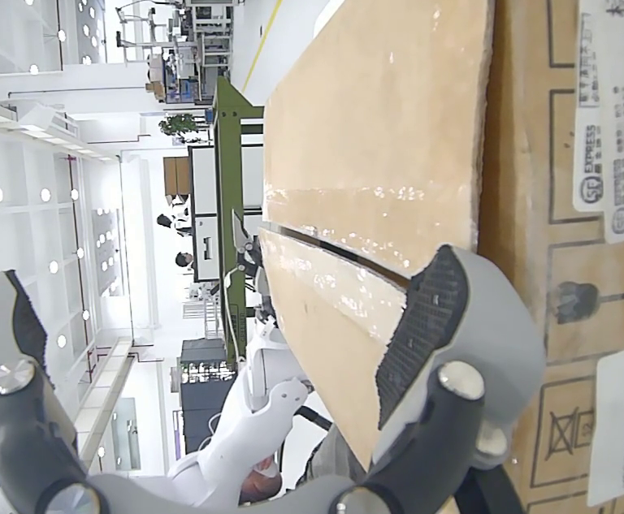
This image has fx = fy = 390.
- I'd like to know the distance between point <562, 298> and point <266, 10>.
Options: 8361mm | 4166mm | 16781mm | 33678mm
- 4166mm
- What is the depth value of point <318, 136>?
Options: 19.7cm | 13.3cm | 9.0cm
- 19.7cm
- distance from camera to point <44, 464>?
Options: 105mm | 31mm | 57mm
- 57mm
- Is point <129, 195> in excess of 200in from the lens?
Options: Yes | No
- Yes
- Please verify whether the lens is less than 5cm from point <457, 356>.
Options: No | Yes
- No
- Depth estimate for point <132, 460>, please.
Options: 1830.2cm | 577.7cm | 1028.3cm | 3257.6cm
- 577.7cm
